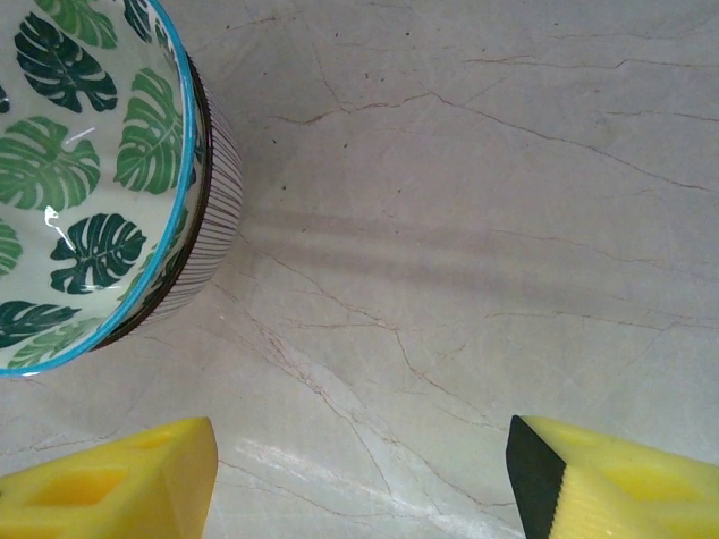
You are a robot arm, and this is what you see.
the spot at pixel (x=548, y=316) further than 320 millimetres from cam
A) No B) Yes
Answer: A
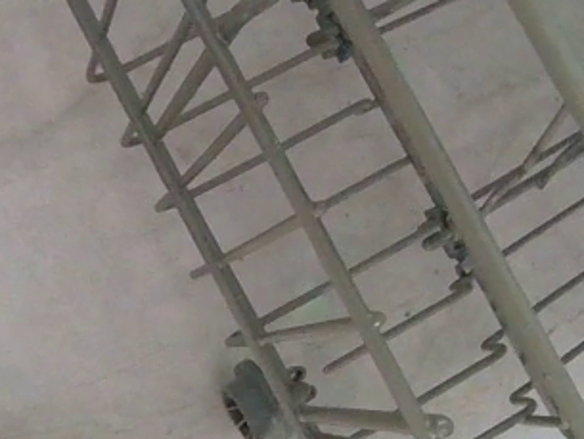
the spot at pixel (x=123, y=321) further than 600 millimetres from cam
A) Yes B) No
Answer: B
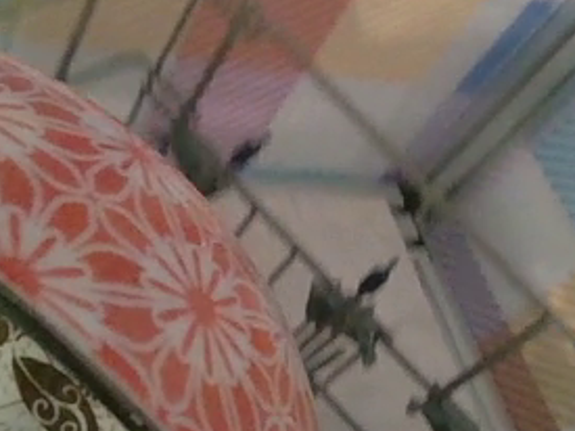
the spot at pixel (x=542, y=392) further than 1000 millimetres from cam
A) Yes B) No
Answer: B
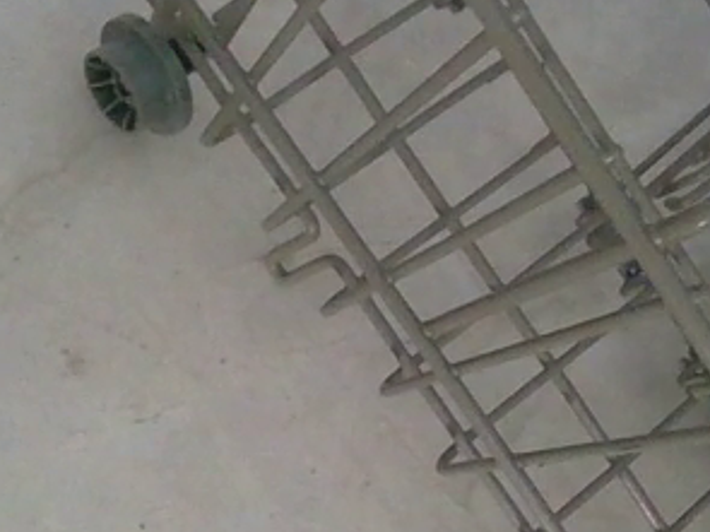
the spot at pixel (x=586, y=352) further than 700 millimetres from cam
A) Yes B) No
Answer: B
